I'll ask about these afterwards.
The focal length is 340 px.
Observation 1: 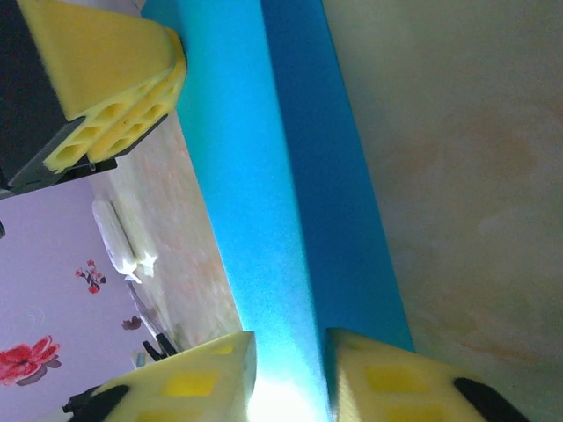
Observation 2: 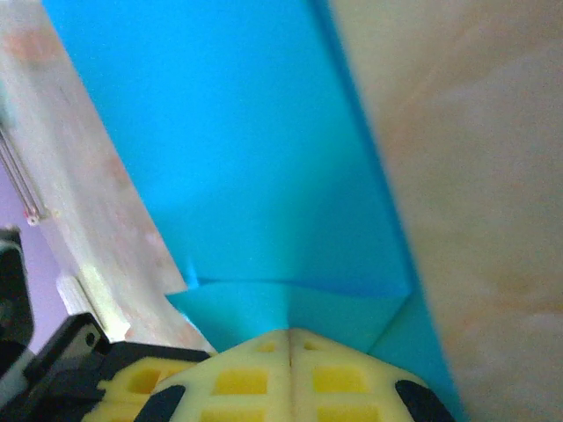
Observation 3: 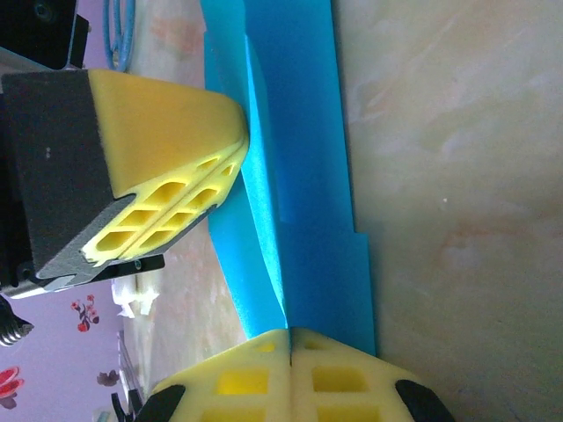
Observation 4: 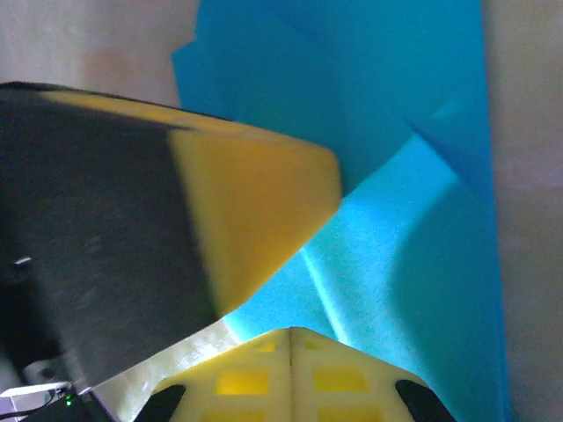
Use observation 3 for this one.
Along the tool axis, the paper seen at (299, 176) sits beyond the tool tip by 0.021 meters.
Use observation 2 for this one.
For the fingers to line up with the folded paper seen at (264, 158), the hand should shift 0.006 meters to the left.
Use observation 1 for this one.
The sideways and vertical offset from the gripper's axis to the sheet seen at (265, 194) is 0.007 meters to the left and 0.036 meters up.
